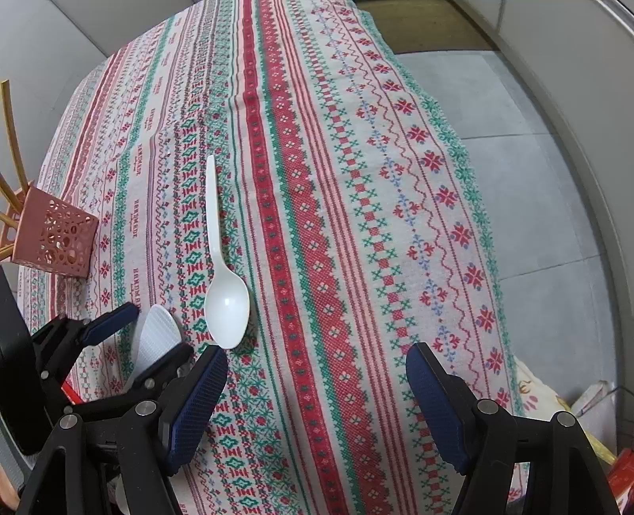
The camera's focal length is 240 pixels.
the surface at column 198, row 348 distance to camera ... 19.0 cm
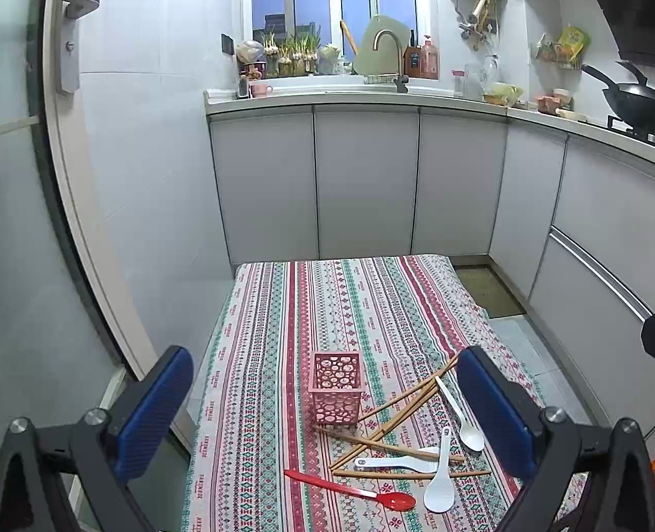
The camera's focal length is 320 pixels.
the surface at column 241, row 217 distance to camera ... 118.5 cm
